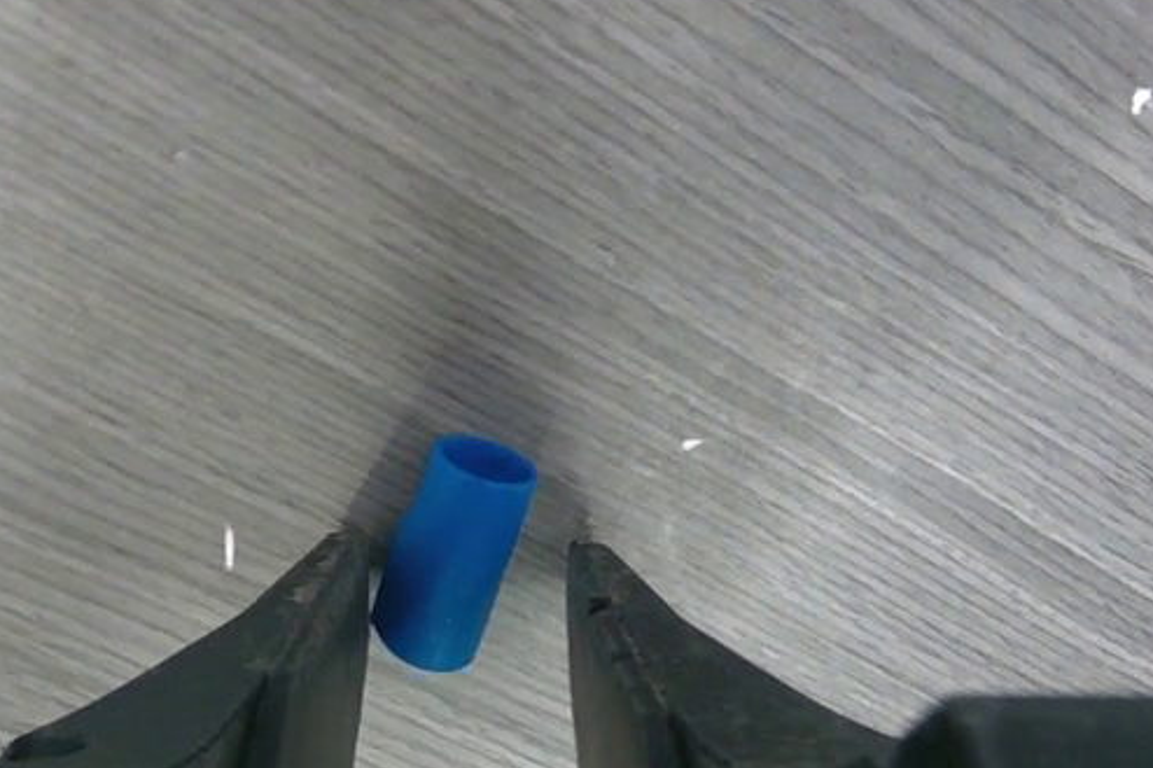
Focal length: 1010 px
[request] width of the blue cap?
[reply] roughly 1.6 cm
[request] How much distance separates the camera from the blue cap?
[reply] Around 13.6 cm.
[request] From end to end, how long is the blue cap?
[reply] About 3.3 cm, I think.
